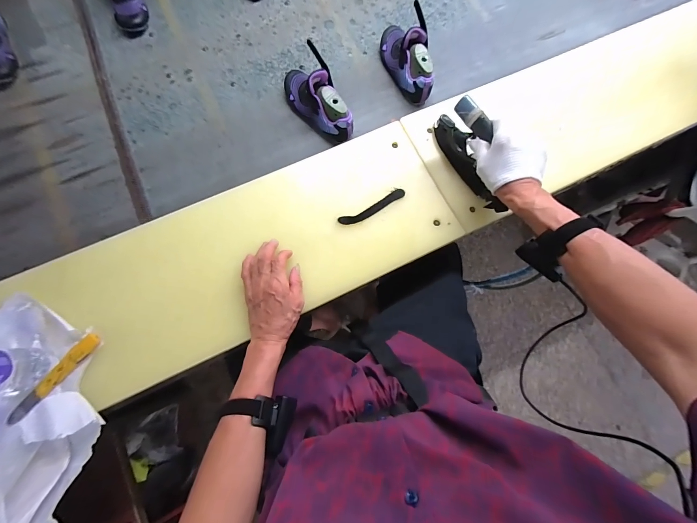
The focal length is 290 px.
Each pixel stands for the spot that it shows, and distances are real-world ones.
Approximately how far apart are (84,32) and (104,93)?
0.663ft

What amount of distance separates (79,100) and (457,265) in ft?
3.03

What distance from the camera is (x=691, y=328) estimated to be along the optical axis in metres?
0.27

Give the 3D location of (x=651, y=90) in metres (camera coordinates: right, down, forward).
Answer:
(0.701, -0.397, 0.679)

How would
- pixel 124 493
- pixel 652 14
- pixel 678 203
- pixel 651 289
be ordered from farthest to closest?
1. pixel 678 203
2. pixel 652 14
3. pixel 124 493
4. pixel 651 289

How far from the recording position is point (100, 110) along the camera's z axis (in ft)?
2.12

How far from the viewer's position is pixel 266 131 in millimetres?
641

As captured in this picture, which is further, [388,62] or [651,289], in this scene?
[388,62]

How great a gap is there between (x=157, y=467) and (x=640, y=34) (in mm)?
1834

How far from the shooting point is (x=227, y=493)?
0.32 meters

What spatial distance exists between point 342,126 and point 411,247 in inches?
11.24

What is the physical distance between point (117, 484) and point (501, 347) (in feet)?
4.24

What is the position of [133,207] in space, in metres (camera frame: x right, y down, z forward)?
(-0.433, -0.109, 0.592)

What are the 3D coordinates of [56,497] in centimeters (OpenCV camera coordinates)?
(-40.1, 32.4, 40.2)

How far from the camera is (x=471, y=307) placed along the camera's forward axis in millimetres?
1279

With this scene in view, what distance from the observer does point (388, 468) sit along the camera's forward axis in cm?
27.8

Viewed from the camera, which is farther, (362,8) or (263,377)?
(362,8)

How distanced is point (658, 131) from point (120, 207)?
114.9cm

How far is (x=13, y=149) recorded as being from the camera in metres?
0.59

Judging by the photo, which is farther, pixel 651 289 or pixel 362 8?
pixel 362 8

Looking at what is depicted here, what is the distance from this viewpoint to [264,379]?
1.340 feet

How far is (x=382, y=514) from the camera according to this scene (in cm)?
25.0

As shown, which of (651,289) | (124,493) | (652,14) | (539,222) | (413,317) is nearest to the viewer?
(651,289)
